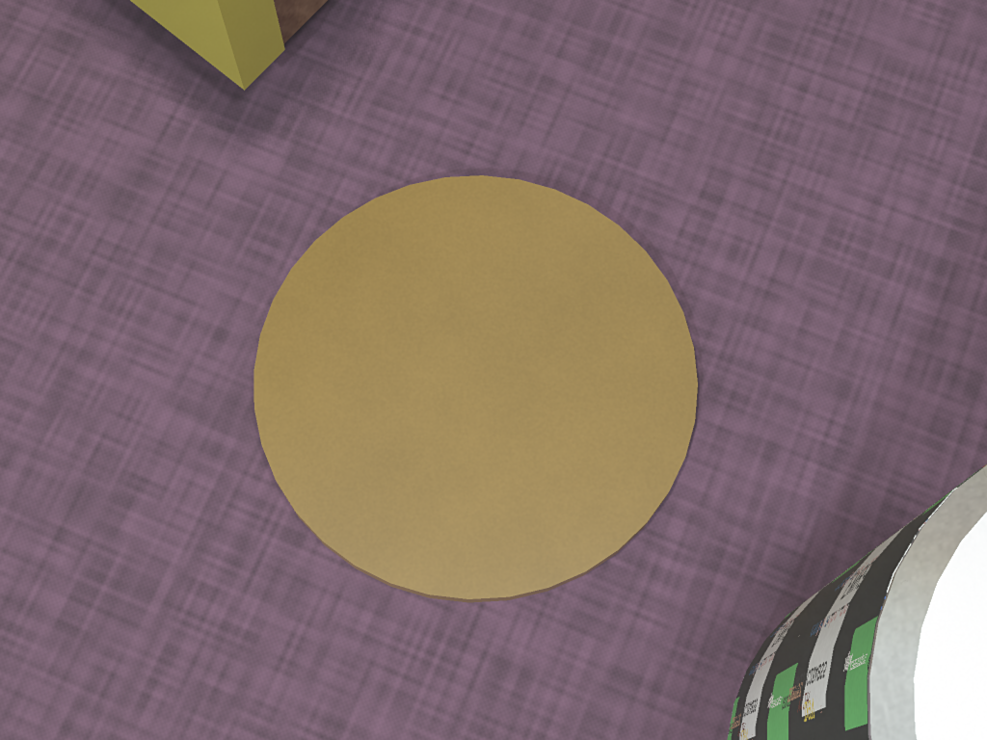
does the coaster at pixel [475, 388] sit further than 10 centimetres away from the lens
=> Yes
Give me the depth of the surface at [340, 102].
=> Approx. 31.2 centimetres
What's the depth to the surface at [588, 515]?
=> Approx. 28.1 centimetres
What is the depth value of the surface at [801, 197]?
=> Approx. 30.7 centimetres
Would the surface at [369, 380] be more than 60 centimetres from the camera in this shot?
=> No
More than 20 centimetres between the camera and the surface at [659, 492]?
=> Yes
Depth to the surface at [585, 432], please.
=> Approx. 28.6 centimetres
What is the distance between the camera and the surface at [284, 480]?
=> Approx. 28.3 centimetres
